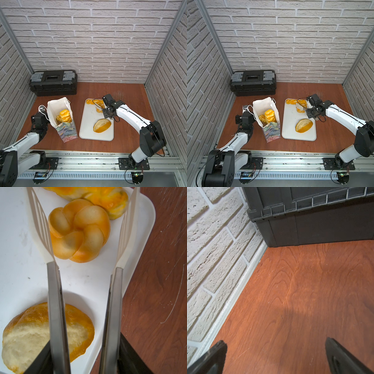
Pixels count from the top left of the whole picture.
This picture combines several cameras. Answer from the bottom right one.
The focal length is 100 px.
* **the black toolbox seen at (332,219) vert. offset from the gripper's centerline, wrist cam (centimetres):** 10.0 up
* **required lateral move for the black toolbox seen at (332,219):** right
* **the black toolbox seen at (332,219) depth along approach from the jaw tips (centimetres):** 20.3
